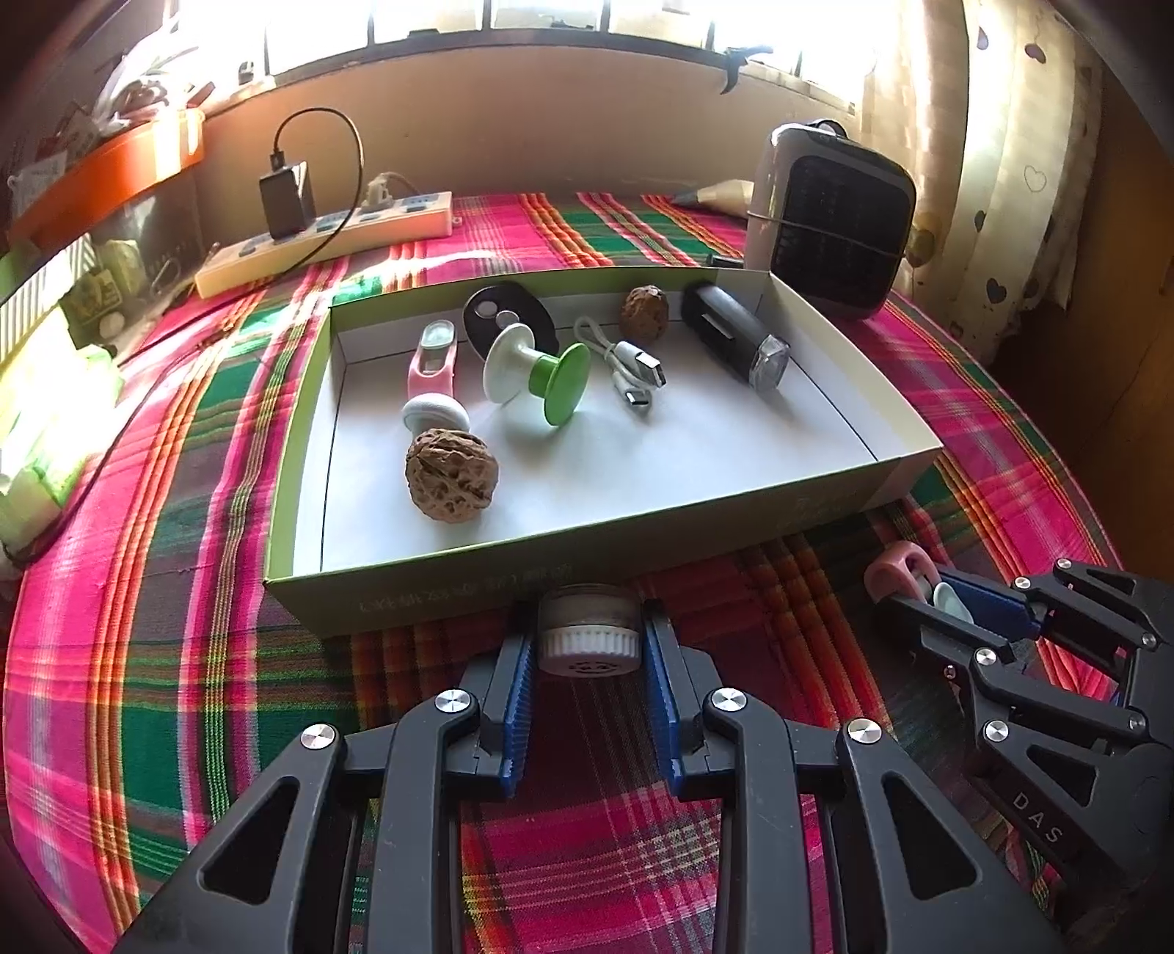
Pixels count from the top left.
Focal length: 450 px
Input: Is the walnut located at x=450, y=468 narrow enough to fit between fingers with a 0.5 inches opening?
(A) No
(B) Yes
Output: (A)
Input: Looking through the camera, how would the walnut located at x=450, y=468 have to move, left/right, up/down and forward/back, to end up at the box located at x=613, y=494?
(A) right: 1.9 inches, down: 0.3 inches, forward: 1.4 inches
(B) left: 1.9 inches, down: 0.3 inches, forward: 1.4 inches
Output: (A)
